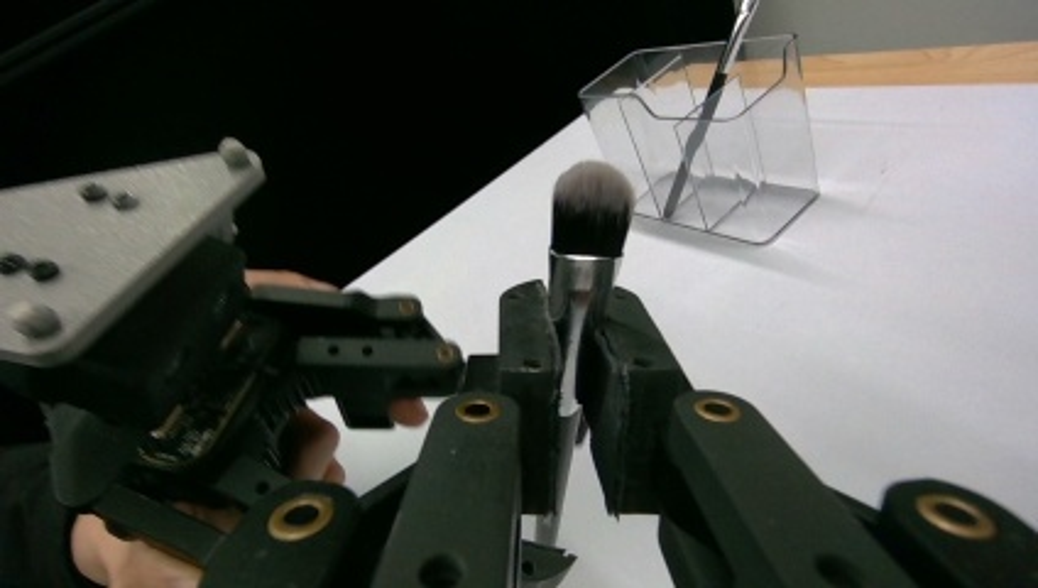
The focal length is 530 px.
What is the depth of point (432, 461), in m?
0.06
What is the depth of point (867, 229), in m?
0.29
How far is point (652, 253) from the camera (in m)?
0.36
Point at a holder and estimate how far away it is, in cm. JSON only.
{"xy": [747, 189], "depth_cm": 29.9}
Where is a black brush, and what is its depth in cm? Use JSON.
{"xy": [593, 204], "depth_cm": 7.8}
